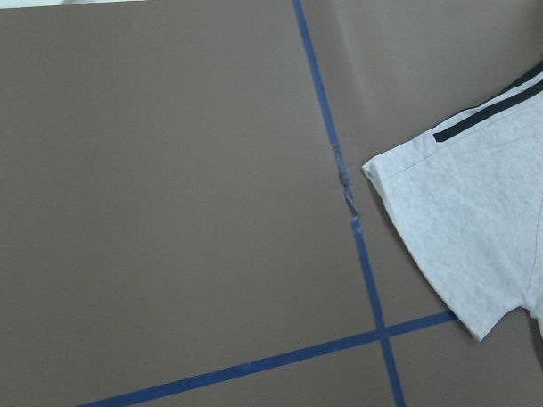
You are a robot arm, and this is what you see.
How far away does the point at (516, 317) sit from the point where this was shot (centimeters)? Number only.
43.7
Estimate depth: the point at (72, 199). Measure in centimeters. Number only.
38.6
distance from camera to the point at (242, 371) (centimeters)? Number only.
37.2
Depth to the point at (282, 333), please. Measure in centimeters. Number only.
38.8
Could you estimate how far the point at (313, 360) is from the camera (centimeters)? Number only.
38.6
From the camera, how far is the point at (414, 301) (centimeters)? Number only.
42.1
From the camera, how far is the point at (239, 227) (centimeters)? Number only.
40.9
